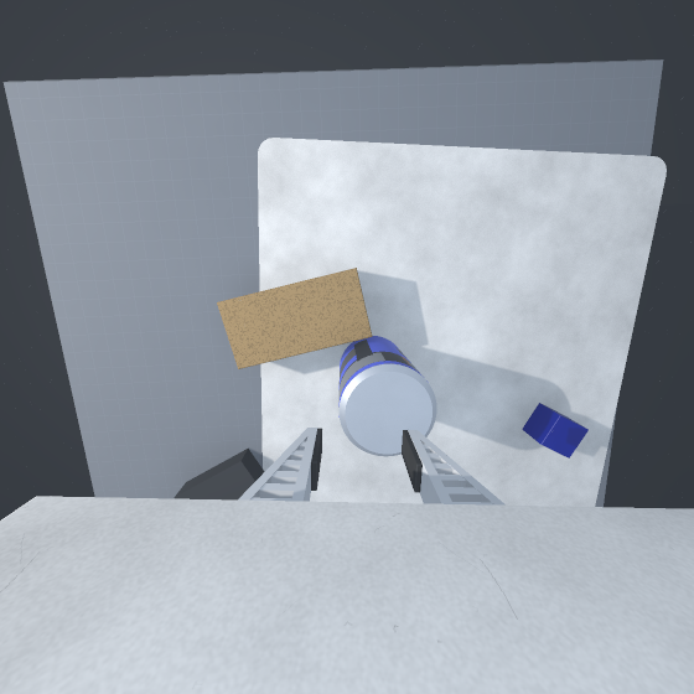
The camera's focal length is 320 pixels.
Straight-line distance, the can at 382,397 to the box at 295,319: 0.106 metres.
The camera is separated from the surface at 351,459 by 0.351 metres.
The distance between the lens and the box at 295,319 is 0.269 metres.
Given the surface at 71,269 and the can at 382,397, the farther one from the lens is the surface at 71,269.
